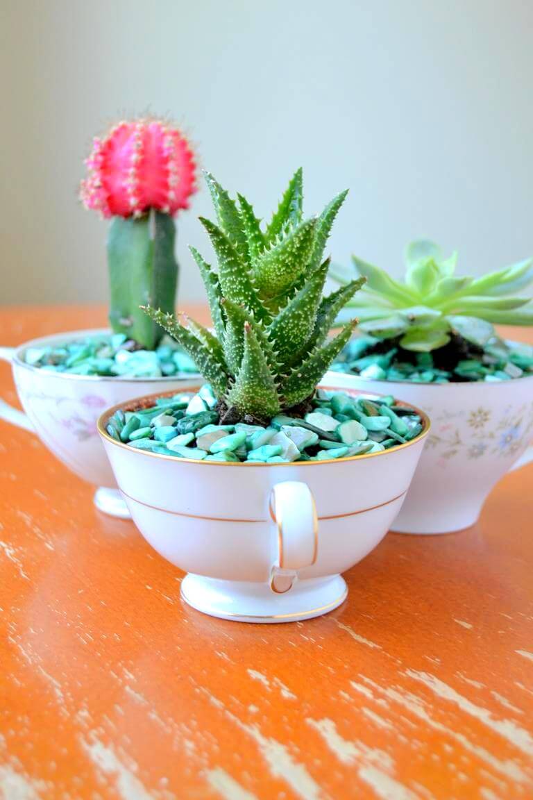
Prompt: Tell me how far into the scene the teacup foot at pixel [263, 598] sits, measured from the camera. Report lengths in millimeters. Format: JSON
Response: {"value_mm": 389}

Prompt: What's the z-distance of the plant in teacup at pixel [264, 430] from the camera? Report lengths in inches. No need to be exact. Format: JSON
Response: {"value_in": 15}

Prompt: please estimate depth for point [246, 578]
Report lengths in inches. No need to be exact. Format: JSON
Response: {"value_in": 15}

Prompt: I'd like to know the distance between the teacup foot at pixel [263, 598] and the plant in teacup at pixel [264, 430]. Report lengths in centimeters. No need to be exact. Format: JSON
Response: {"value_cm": 5}

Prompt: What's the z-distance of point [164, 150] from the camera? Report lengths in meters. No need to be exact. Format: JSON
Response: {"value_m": 0.50}

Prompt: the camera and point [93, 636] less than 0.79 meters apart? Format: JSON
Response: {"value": true}

